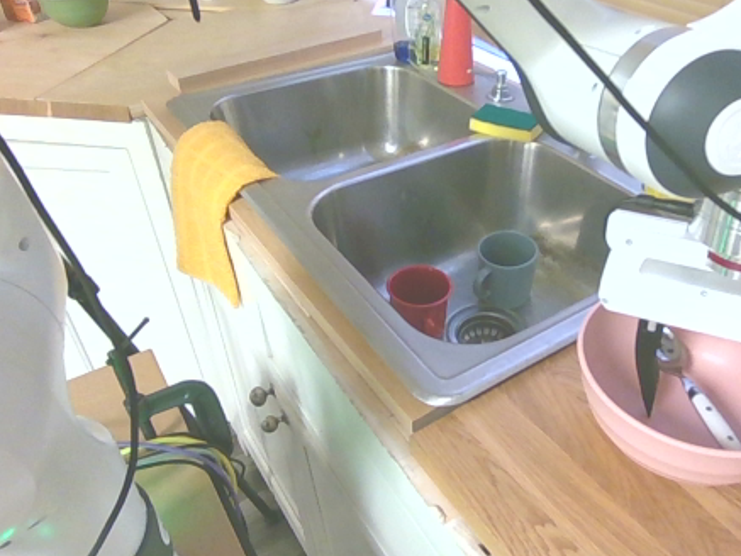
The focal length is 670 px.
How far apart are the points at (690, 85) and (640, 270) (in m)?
0.188
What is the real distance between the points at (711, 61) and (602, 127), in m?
0.072
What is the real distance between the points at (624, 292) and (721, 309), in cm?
7.1
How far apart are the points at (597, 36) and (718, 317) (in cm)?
22.4
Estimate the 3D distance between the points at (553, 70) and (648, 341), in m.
0.232
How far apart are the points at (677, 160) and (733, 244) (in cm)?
11.3
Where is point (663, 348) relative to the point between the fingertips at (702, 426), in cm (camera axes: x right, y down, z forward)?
-4.0, -6.8, -2.4
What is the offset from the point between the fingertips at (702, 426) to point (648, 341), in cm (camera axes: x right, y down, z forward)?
-5.1, -7.3, -2.0
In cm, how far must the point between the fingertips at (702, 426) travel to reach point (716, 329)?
10.4
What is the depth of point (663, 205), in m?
0.494
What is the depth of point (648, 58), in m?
0.373
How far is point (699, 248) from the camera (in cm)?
48.1
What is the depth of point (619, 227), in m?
0.516
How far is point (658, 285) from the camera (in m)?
0.506
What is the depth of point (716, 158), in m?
0.364
